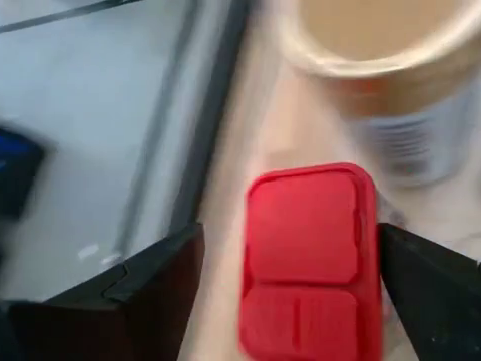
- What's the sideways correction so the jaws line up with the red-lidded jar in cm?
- 0.3cm right
